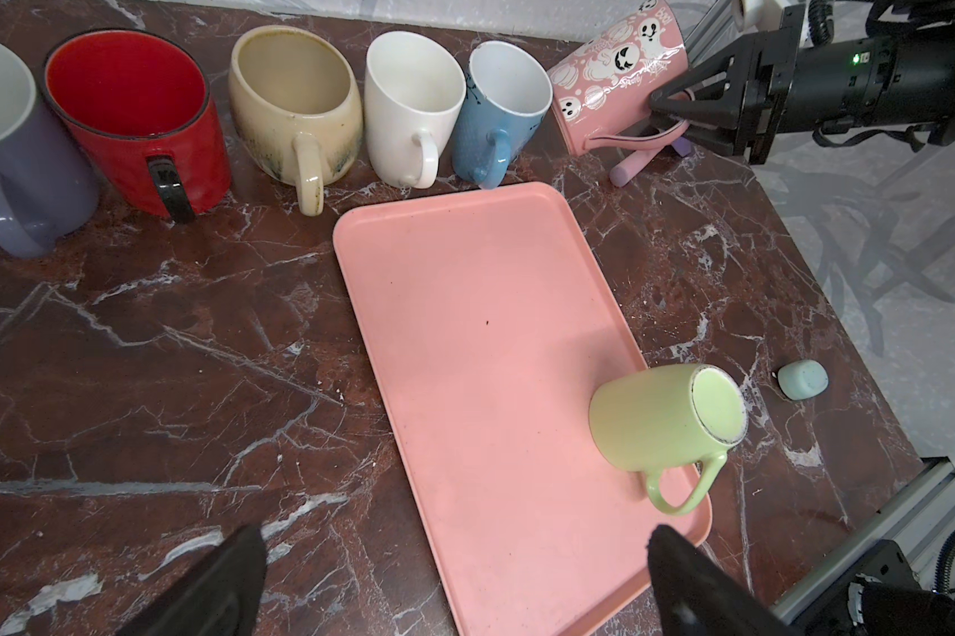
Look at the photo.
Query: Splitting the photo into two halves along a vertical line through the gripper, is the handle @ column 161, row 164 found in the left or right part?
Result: left
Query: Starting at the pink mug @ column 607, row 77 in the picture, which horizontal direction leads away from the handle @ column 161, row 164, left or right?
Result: right
